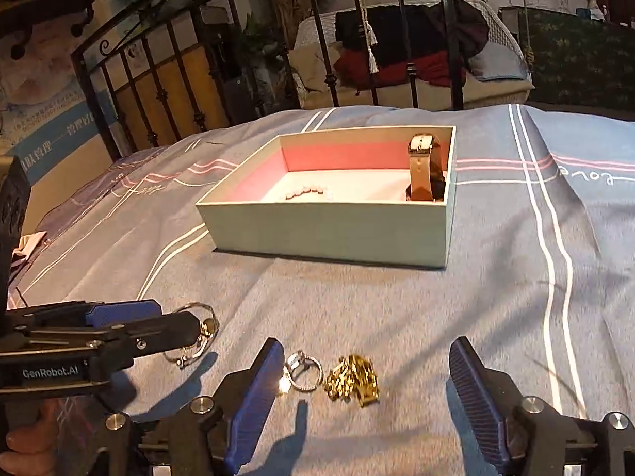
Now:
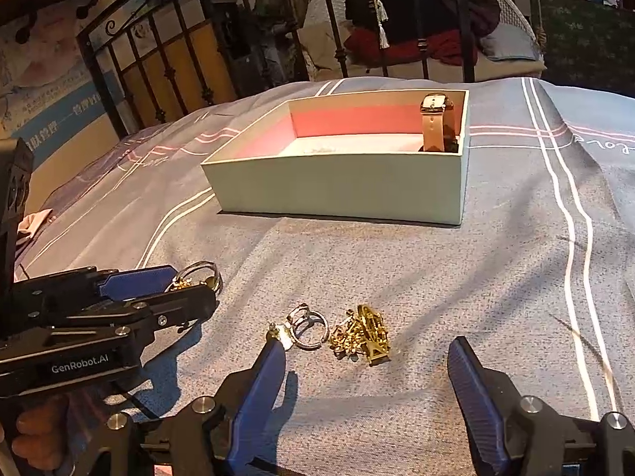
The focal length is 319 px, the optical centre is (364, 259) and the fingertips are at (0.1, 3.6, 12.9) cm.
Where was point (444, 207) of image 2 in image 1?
[431, 250]
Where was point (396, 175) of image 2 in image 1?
[383, 222]
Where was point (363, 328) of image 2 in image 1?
[354, 375]
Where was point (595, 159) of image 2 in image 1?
[578, 195]
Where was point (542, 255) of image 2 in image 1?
[522, 299]
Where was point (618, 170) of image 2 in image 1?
[601, 205]
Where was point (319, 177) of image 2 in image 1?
[311, 222]
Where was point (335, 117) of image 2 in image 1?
[325, 153]
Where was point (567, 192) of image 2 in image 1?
[550, 230]
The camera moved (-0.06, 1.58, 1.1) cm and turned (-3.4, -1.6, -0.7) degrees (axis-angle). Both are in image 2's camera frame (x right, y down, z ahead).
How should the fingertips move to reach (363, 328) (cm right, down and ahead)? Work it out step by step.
In image 1: (354, 375)
Lens distortion: too large to triangulate
Depth by eye ~ 14.3 cm
Right of the camera = (x - centre x) * depth / focal length = (363 - 364) * 14.3 / 319 = 0.0 cm
Down from the camera = (y - centre y) * depth / focal length = (328 - 259) * 14.3 / 319 = 3.1 cm
From the fingertips = (right, down, depth) - fingertips = (0.0, 3.1, 14.3) - (0.1, 3.6, 12.9) = (-0.1, -0.5, 1.4) cm
Between the fingers? maybe
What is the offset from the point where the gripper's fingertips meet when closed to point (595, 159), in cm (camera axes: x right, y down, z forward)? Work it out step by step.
In image 1: (578, 195)
Lens distortion: too large to triangulate
Depth by eye ~ 18.9 cm
Right of the camera ~ 17.9 cm
Down from the camera ~ -7.8 cm
From the fingertips = (right, down, depth) - fingertips = (17.9, -7.8, 18.9) - (0.1, 3.6, 12.9) = (17.8, -11.4, 6.0) cm
Between the fingers? no
